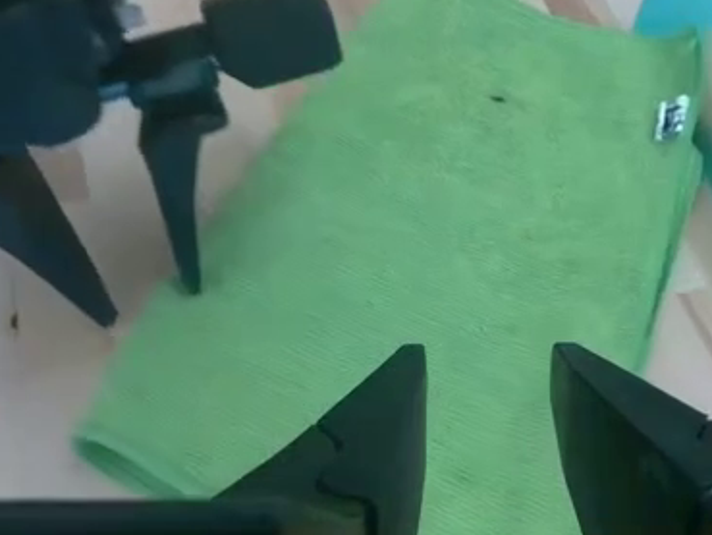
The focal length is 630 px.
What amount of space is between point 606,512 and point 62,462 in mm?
202

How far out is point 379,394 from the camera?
82 millimetres

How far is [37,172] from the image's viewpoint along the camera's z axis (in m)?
0.23

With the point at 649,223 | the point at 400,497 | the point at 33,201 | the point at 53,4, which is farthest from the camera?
the point at 649,223

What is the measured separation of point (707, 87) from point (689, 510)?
32.5 centimetres

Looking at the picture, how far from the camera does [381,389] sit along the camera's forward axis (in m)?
0.08

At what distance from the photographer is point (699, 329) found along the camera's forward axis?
0.27 m

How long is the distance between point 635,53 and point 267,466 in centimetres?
36.3

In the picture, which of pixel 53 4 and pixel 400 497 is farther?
pixel 53 4

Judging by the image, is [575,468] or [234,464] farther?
[234,464]

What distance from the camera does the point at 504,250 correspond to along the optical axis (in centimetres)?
28.2

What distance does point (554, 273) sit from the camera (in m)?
0.28

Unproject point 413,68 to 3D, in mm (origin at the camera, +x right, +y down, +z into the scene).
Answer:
(31, -104, 322)

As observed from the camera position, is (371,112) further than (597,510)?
Yes

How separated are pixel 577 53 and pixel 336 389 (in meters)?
0.24

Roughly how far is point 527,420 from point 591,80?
199mm

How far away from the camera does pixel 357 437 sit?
70 mm

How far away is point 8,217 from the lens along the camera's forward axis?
8.32 inches

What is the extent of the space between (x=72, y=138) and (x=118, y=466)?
115mm

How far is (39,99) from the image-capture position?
6.75 inches

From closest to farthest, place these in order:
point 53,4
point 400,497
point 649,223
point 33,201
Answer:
point 400,497, point 53,4, point 33,201, point 649,223

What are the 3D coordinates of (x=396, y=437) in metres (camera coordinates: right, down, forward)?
(0.005, 0.019, 0.070)

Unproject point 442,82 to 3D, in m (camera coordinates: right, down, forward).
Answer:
(0.046, -0.097, 0.321)
